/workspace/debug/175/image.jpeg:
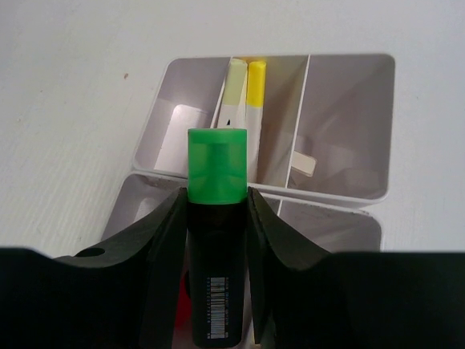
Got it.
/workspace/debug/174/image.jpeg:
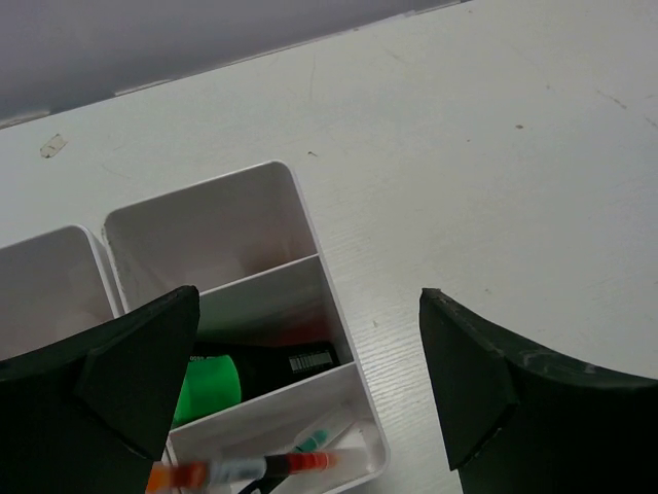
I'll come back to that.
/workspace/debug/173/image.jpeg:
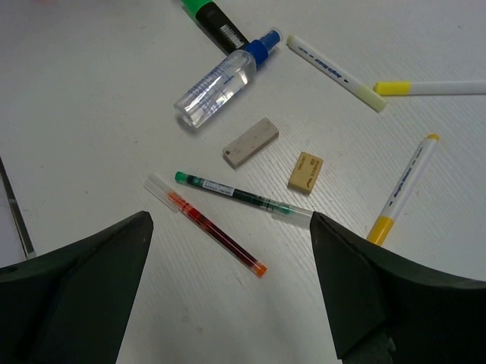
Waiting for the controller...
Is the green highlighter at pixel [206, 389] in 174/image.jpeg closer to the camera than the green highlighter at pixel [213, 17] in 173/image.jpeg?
yes
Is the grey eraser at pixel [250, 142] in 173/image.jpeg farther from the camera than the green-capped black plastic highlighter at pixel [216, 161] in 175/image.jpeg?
yes
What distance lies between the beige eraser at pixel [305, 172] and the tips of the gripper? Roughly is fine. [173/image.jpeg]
0.14 metres
